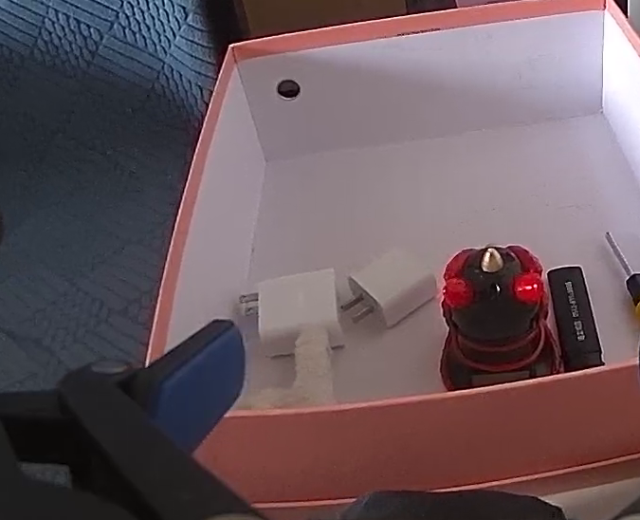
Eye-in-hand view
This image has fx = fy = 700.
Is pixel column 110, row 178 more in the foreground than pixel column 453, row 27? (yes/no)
No.
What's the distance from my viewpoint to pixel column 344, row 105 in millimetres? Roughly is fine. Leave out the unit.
564
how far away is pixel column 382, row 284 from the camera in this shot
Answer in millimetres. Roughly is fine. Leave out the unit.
450
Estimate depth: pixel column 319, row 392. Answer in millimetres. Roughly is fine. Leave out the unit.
386
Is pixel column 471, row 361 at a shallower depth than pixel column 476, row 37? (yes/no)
Yes.
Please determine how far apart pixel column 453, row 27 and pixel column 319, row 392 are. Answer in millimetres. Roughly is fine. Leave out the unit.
297
